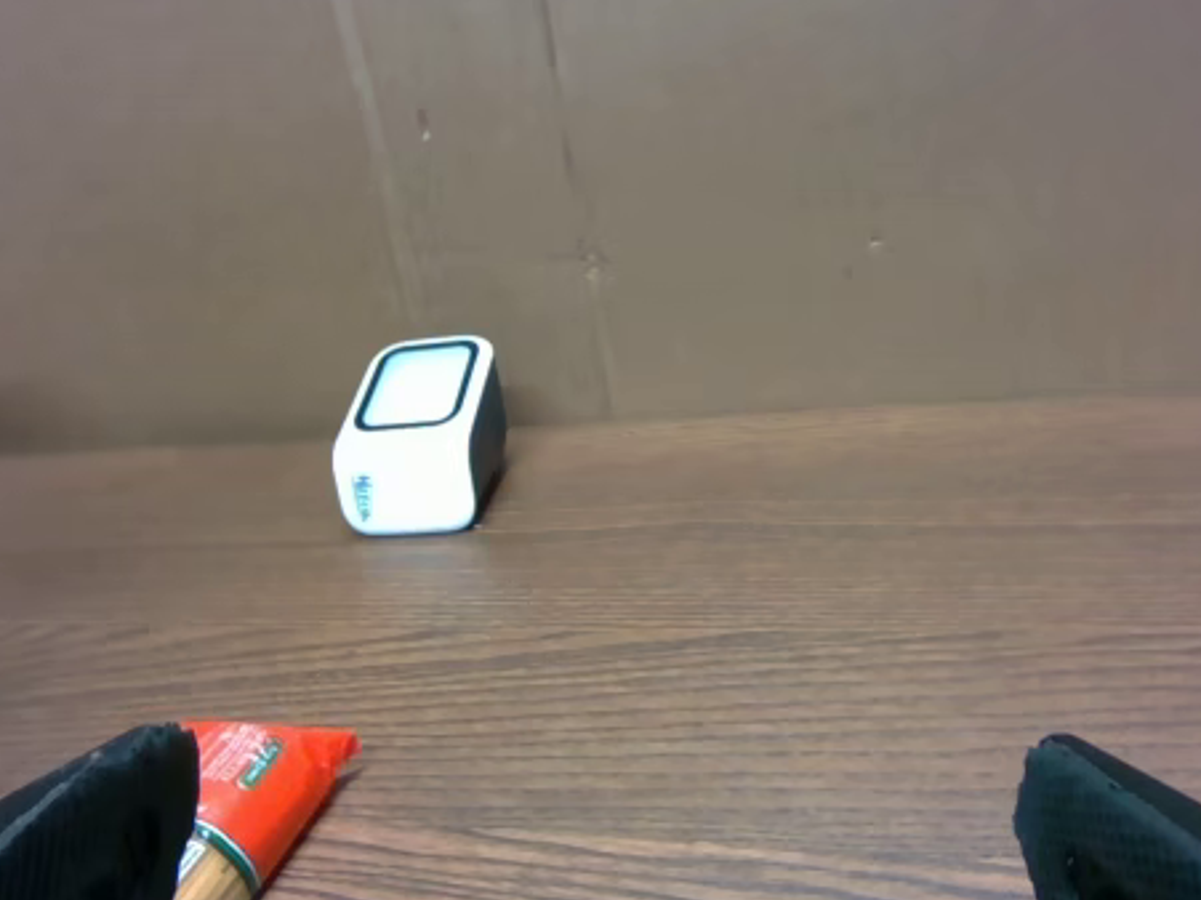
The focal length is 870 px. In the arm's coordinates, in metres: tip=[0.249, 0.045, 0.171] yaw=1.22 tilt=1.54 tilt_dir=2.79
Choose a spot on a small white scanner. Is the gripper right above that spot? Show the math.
Small white scanner: at (419, 446)
Spot straight below the gripper: below the picture
Error right in the picture ≈ -0.136 m
Error up in the picture ≈ 0.395 m
Picture right, in the arm's axes = (cos(yaw), sin(yaw)) = (cos(1.22), sin(1.22)) = (0.344, 0.939)
Picture up, in the arm's axes = (-sin(yaw), cos(yaw)) = (-0.939, 0.344)
Move = error right × picture right + error up × picture up = -0.136 × (0.344, 0.939) + 0.395 × (-0.939, 0.344) = (-0.418, 0.008) m
New position = tip + move = (0.249, 0.045) + (-0.418, 0.008) = (-0.169, 0.053) m
Distance to move = √((-0.418)² + 0.008²) = 0.418 m
Lined up (within 0.02 m)? 0.418 ≥ 0.02, so no
